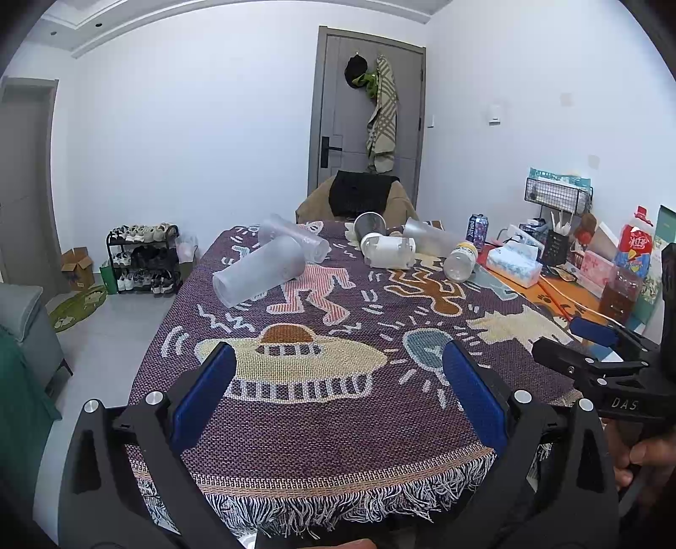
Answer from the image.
Q: Need depth of the tissue box at pixel (513, 263) from the camera. Tell me briefly.
A: It's about 54.2 centimeters away.
Q: Out of the chair at pixel (318, 205) and the frosted cup at pixel (257, 270), which is closer in? Tell me briefly.
A: The frosted cup is in front.
Q: Is it the patterned cloth at pixel (338, 422) or the white-labelled cup at pixel (387, 249) that's farther from the camera? Tell me briefly.
A: the white-labelled cup
Q: From where this photo was taken, how far away is the can at pixel (476, 230)? Tell me briefly.
A: Maybe 70.7 centimeters.
